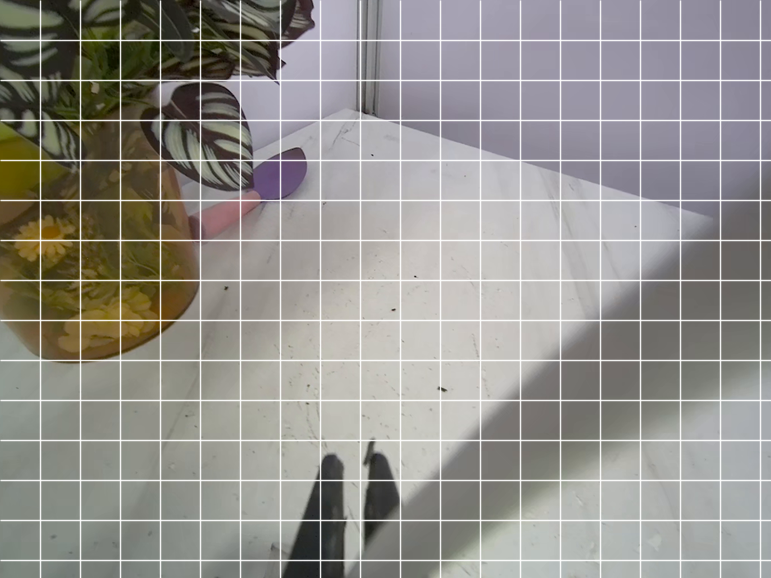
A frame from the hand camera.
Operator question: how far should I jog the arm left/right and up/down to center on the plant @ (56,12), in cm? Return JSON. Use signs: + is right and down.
{"right_cm": -10.8, "down_cm": -10.0}
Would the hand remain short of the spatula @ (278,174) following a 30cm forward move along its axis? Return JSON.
{"value": true}
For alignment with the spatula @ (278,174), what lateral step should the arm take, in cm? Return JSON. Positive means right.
{"right_cm": -10.1}
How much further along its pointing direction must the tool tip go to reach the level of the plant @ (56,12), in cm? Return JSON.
{"value_cm": 9.7}
